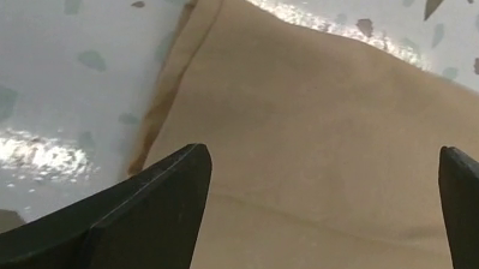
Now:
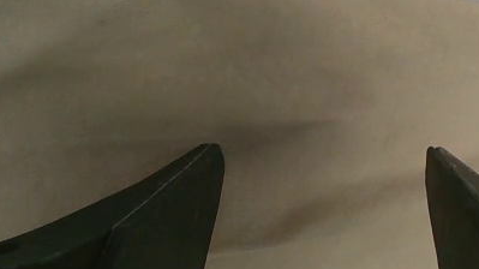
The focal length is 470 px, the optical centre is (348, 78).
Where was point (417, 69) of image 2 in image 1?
out of view
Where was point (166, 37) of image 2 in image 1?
[374, 104]
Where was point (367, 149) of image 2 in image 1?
hidden
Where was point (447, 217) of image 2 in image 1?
on the gripper
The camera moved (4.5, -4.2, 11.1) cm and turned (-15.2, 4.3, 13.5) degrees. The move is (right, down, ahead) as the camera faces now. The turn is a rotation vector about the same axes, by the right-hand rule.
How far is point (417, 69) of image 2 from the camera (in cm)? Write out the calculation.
In image 1: out of view, so can't triangulate
Depth by eye ~ 19.0 cm
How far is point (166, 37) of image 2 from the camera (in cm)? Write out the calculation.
In image 1: (374, 104)
Lens distortion: small
With the camera's turn undone = (374, 104) rotated by (15.2, -4.3, -13.5) degrees = (330, -24)
Disparity in x = 330 - 166 = 164 px
Pixels from centre = 330 - 348 = -18 px
Depth = (focal length * move right - pixels from centre * move ahead) / disparity = (470 * 4.5 - (-18) * 11.1) / 164 = (2115 - (-199.8)) / 164 = 2314.8 / 164 = 14.1 cm
